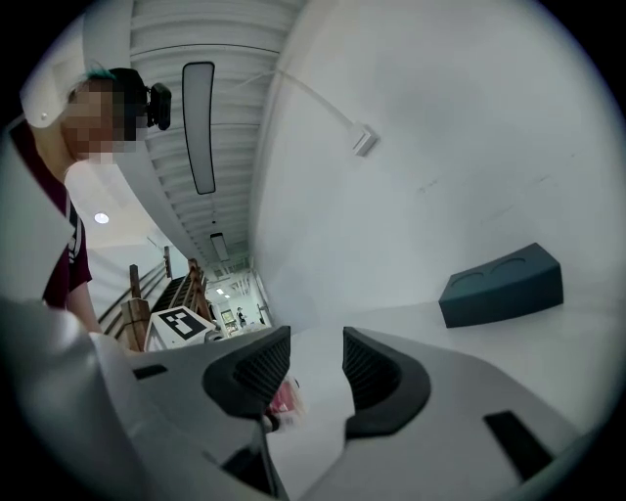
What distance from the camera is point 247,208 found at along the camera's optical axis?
242.7cm

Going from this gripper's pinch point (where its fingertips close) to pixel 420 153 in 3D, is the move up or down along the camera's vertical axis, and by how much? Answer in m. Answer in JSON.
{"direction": "up", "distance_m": 0.325}

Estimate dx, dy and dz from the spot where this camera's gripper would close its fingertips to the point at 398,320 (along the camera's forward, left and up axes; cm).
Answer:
(29.2, -26.3, -15.5)

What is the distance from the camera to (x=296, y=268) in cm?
121.6

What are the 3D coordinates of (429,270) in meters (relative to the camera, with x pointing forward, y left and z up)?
(0.375, -0.341, -0.052)

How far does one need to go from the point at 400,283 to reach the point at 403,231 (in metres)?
0.182

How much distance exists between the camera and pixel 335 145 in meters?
0.544

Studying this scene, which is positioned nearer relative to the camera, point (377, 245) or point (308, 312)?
point (377, 245)

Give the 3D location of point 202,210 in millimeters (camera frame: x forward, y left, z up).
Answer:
(1926, 1748, 655)

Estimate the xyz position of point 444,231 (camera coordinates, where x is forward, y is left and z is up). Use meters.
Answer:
(0.317, -0.343, 0.058)

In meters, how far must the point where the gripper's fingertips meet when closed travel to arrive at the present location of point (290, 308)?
1.747

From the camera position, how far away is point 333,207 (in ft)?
2.190

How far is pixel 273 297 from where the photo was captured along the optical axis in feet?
8.031

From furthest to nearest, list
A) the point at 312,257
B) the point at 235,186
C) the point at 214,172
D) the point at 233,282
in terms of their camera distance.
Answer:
the point at 233,282
the point at 235,186
the point at 214,172
the point at 312,257

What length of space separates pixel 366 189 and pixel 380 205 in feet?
0.269

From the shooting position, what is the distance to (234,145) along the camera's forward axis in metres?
1.289

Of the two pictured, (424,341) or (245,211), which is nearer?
(424,341)

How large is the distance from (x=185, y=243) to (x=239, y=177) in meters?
1.677

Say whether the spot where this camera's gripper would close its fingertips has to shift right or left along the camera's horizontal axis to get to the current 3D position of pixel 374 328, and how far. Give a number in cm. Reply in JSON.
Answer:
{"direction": "right", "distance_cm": 19.7}

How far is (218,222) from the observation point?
2.364m

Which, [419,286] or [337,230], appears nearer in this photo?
[419,286]

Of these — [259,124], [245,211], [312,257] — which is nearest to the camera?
[312,257]

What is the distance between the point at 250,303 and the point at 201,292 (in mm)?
2097

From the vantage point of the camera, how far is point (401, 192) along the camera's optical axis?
392 mm

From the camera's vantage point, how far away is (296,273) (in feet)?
4.081

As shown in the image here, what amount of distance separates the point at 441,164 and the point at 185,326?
59.3cm

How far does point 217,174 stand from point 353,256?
1.926 metres
